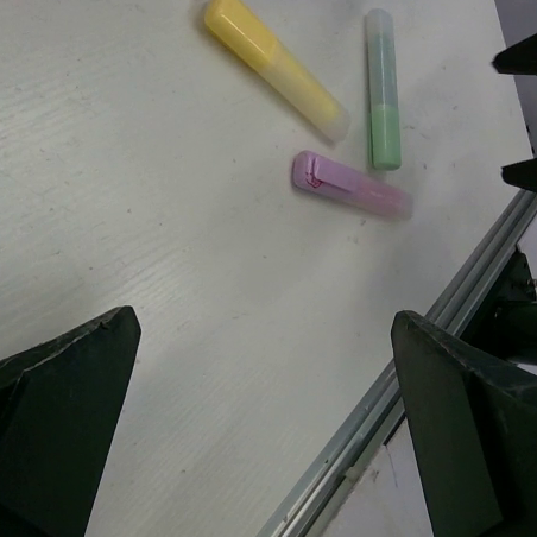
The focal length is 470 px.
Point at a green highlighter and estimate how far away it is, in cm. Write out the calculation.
Location: (379, 24)
Edge pixels: (379, 8), (387, 168)
Span in pixels = sqrt((387 - 379)^2 + (168 - 8)^2) = 160 px
True span: about 11.8 cm
Depth = focal length * true span / span in pixels = 470 * 11.8 / 160 = 34.7 cm
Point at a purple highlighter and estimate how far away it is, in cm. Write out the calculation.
Location: (316, 174)
Edge pixels: (347, 203), (358, 171)
Span in pixels = sqrt((358 - 347)^2 + (203 - 171)^2) = 34 px
True span: about 2.2 cm
Depth = focal length * true span / span in pixels = 470 * 2.2 / 34 = 30.4 cm
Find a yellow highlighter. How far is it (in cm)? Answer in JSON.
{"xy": [229, 18], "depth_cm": 24.4}
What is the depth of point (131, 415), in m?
0.223
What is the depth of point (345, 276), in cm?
32.8
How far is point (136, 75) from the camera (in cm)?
22.6
